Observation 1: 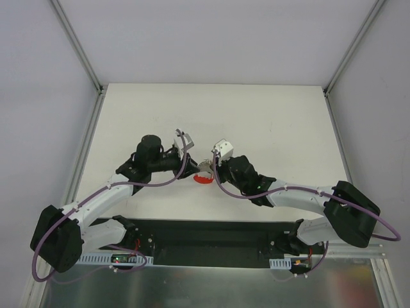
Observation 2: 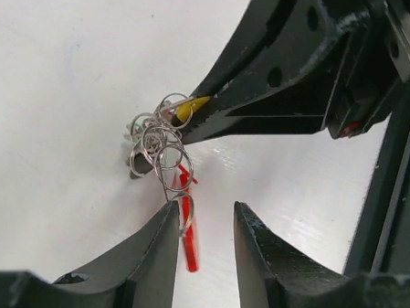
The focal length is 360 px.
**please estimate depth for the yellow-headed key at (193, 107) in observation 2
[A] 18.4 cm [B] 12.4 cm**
A

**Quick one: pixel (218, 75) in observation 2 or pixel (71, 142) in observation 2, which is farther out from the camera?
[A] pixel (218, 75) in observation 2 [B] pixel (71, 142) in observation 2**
B

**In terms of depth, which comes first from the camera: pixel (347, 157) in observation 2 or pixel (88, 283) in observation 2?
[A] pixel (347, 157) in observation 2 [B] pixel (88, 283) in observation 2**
B

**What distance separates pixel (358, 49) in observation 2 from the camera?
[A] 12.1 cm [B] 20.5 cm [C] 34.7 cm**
A

